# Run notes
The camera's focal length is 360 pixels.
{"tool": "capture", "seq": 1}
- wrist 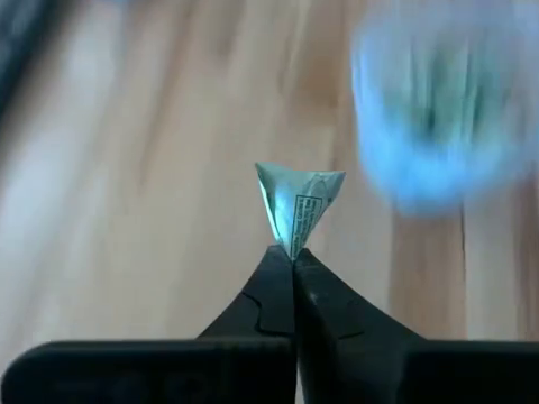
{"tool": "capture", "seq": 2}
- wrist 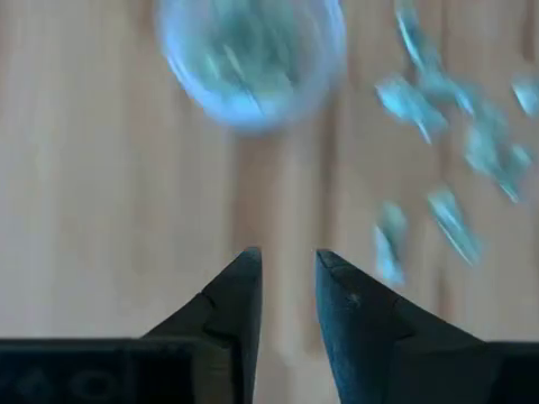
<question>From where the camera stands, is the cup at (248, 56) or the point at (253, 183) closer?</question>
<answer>The cup at (248, 56) sits closer.</answer>
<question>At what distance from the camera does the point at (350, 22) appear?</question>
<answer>Roughly 31.2 cm from the viewpoint.</answer>
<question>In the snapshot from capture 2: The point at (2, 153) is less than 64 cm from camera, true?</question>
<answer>Yes</answer>
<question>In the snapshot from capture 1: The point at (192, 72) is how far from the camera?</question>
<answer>Roughly 29.9 cm.</answer>
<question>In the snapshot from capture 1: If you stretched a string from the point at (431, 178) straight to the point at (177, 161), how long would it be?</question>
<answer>I get 17.5 cm.</answer>
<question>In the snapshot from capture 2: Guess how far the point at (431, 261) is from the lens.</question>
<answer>Estimated at 30.9 cm.</answer>
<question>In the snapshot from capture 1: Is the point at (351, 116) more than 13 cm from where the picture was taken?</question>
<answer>Yes</answer>
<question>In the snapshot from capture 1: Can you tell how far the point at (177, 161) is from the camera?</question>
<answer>26.7 cm or so.</answer>
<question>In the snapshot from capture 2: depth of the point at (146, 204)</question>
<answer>Roughly 28.2 cm.</answer>
